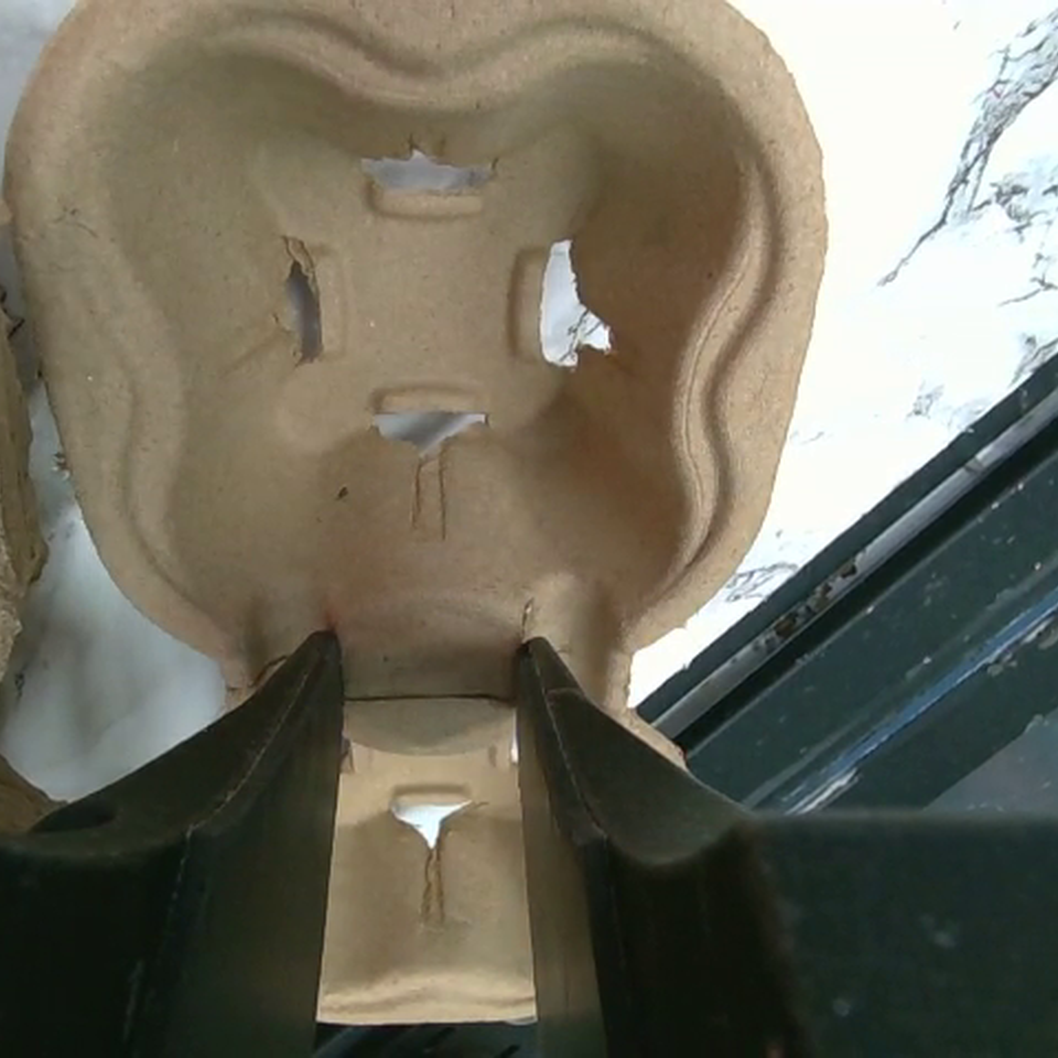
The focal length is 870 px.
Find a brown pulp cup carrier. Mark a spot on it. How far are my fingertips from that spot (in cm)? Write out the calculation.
Where the fingertips would meet: pixel (431, 648), depth: about 14.9 cm
Brown pulp cup carrier: pixel (201, 142), depth: about 11.4 cm
Forward = object depth - fingertip depth = 11.4 - 14.9 = -3.5 cm
Right of the fingertips: about -2.9 cm
Down from the fingertips: about -7.1 cm
Total distance = sqrt(forward^2 + right^2 + down^2) = sqrt((-3.5)^2 + (-2.9)^2 + (-7.1)^2) = 8.4 cm
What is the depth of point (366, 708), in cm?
14.9
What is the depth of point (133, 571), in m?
0.132
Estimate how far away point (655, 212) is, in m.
0.127
